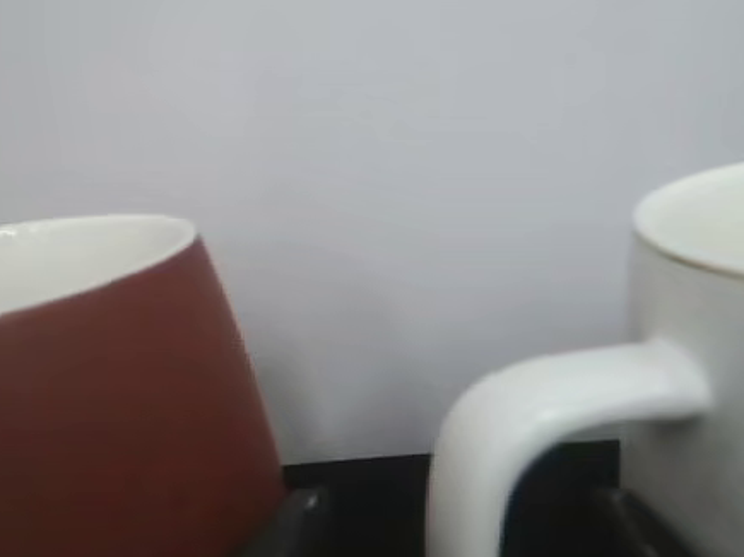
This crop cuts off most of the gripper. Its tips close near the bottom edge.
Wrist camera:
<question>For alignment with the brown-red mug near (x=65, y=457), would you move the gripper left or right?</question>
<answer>Going by the photo, left.</answer>
